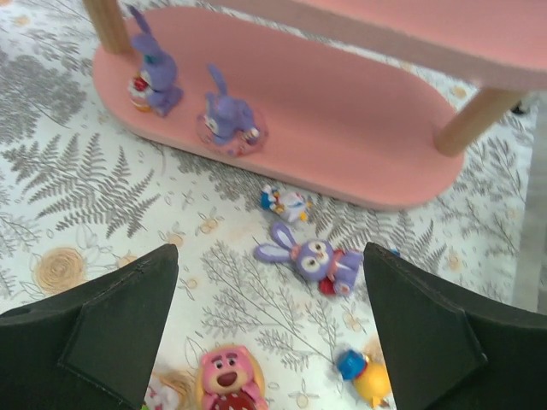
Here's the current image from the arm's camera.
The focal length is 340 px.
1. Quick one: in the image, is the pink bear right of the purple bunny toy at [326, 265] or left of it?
left
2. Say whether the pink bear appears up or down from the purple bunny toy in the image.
down
